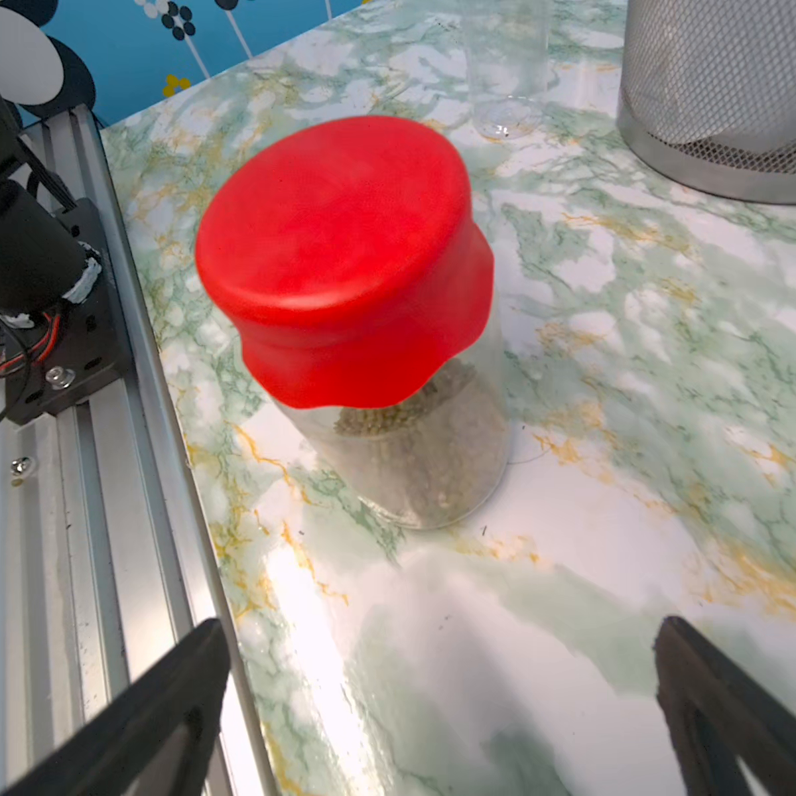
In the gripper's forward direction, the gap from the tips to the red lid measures 3 cm.
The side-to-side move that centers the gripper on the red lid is 2 cm to the left.
